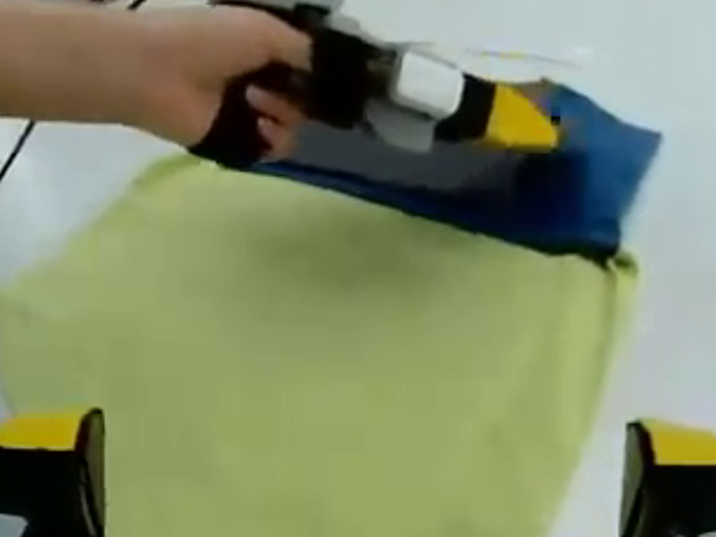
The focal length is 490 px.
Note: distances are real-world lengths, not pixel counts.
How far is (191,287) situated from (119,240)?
88mm

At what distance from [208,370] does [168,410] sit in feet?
0.09

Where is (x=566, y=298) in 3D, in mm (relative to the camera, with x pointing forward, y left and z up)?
(225, -100, -17)

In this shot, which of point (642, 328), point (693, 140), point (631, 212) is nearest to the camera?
point (642, 328)

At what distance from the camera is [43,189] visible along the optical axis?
0.42 metres

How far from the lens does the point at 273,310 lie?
255 mm

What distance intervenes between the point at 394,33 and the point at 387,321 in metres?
0.45

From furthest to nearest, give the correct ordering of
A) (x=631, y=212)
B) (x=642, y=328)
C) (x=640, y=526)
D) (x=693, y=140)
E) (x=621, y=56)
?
(x=621, y=56)
(x=693, y=140)
(x=631, y=212)
(x=642, y=328)
(x=640, y=526)

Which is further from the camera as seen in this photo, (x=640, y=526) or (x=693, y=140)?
(x=693, y=140)

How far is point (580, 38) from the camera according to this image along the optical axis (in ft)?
1.54

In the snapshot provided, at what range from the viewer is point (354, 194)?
12.38 inches

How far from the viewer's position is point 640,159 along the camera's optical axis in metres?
0.29

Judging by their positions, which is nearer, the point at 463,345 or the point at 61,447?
the point at 61,447

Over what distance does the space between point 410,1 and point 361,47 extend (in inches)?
22.44

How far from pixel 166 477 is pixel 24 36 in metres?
0.20

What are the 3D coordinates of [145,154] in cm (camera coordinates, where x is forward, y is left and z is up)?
(42.5, 20.0, 10.2)

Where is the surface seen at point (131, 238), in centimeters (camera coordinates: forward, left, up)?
(32.0, 15.8, 1.7)

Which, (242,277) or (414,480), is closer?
(414,480)

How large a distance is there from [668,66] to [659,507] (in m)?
0.47

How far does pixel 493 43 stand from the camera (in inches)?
19.20

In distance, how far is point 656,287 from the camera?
0.21m

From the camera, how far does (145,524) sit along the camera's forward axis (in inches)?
6.97

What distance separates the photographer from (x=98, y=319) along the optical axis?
268mm
